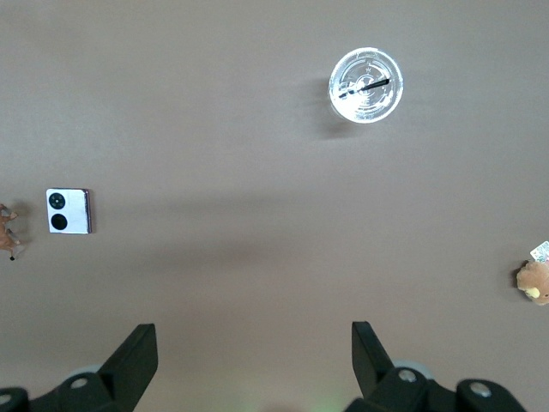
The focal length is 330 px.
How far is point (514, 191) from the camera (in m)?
0.587
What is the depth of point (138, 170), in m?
0.611
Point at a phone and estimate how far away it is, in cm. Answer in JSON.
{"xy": [68, 212], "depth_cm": 61.4}
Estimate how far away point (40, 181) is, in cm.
62.3
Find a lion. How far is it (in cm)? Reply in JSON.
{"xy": [3, 234], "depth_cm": 61.1}
